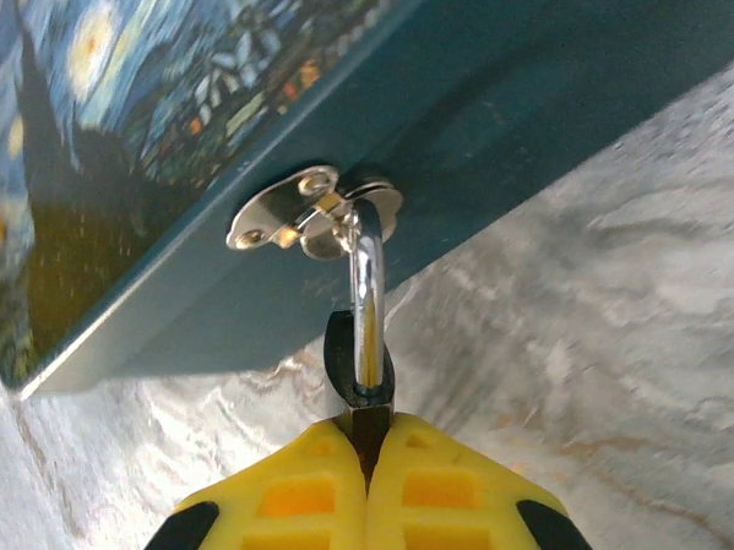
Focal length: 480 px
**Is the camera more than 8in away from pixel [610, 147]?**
no

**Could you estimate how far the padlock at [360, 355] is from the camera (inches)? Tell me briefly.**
3.2in or so.

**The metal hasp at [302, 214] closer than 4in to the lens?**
yes

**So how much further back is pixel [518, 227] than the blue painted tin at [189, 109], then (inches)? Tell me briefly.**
About 1.7in further away.

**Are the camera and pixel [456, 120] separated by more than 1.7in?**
yes

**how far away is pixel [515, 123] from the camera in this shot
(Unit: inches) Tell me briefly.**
3.3in, roughly.

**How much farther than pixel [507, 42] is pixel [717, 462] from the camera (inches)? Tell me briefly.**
1.1in behind.

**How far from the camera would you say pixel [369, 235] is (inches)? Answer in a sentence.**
I'd estimate 2.9in.

